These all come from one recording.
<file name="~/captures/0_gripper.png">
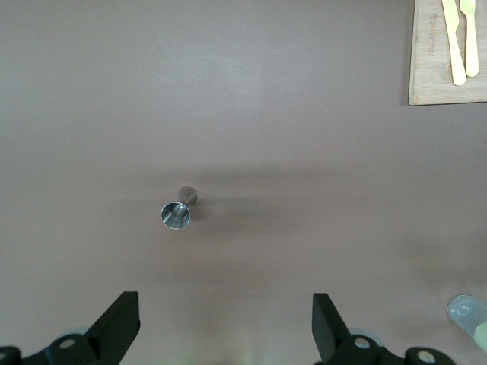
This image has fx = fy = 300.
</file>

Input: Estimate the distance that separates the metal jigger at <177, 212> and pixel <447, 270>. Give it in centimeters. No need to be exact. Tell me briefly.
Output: Looks like 60 centimetres.
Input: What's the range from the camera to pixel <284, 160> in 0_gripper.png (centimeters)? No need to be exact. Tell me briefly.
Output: About 58 centimetres from the camera.
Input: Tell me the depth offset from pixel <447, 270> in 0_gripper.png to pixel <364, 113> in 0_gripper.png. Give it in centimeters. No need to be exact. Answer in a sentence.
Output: My estimate is -9 centimetres.
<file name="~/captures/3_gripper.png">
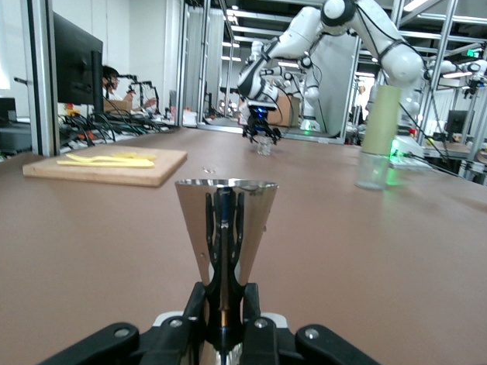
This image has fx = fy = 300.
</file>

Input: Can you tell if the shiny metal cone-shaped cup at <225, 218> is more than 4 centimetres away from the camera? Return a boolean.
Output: True
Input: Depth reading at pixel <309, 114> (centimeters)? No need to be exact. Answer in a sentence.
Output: That's 302 centimetres.
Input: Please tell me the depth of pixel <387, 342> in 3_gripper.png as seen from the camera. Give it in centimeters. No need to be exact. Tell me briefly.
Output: Looks like 21 centimetres.
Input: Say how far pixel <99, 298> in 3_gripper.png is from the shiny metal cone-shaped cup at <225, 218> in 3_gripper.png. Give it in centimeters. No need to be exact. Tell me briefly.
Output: Around 18 centimetres, point to point.
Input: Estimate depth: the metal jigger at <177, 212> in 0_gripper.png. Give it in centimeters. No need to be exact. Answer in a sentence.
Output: The depth is 49 centimetres.
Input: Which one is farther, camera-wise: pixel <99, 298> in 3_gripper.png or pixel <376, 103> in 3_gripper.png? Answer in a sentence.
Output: That's pixel <376, 103> in 3_gripper.png.
